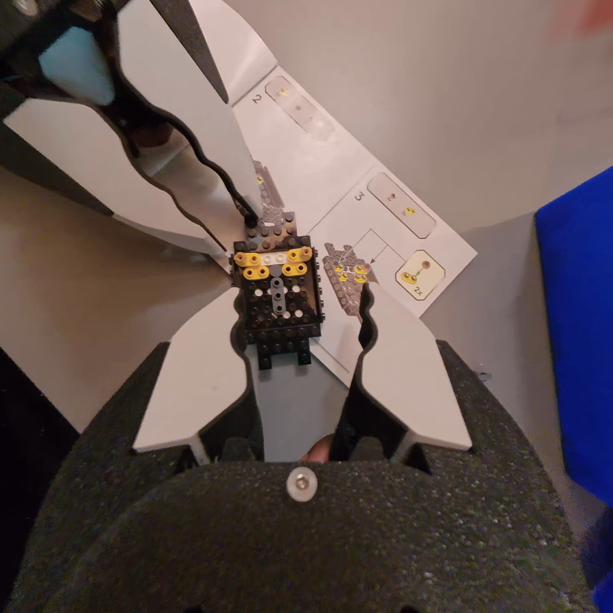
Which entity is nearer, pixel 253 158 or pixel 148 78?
pixel 148 78

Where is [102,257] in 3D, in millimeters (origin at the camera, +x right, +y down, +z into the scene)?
(-132, -32, 166)

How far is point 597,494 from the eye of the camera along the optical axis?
15.5 cm

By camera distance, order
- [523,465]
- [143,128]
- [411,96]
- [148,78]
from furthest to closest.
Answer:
[411,96] → [143,128] → [148,78] → [523,465]

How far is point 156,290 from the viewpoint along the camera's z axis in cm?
16.7

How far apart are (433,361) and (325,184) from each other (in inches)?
5.57

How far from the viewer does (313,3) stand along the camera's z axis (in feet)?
0.60

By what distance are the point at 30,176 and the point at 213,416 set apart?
0.12 m

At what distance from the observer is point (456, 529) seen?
4.4 centimetres

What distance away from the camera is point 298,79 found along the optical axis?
181 millimetres

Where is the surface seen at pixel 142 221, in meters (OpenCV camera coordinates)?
(-0.078, -0.041, 0.123)

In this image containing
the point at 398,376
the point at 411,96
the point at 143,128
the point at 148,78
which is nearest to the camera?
the point at 398,376

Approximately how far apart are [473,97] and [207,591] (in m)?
0.28

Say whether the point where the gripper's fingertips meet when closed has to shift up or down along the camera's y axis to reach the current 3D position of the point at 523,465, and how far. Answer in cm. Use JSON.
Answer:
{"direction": "down", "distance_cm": 4.4}

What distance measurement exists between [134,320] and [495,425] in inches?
7.40

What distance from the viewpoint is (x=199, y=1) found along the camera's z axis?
0.18 metres

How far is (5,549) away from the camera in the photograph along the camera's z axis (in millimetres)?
144

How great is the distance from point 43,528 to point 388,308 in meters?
0.11

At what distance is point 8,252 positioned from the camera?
0.532 ft

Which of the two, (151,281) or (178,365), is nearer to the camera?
(178,365)

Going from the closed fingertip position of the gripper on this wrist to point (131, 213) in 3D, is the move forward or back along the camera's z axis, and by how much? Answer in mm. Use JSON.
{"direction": "back", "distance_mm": 25}

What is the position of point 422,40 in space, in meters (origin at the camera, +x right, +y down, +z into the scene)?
(0.085, -0.195, 0.188)

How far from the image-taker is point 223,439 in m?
0.07

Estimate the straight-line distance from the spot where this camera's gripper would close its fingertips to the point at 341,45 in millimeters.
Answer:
183

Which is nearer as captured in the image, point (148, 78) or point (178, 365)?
point (178, 365)

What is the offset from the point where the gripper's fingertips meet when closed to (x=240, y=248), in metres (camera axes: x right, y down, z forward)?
(-0.040, -0.026, 0.016)

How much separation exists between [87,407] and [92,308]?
62mm
